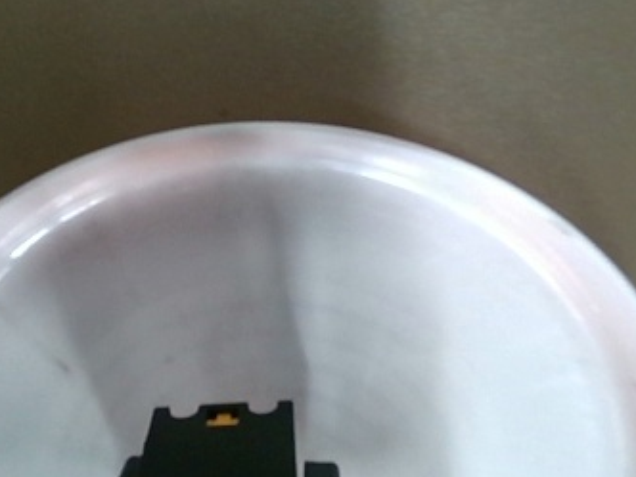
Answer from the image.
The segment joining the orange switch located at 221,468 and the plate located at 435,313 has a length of 0.057 metres.
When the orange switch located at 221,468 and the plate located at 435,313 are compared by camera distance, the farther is the plate.
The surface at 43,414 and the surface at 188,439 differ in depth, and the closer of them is the surface at 188,439.
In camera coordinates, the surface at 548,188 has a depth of 0.154 metres.
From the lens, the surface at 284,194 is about 0.145 metres away.
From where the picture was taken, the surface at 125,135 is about 0.147 metres away.
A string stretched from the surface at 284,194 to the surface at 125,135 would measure 0.034 metres.
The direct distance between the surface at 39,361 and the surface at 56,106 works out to 0.055 metres.
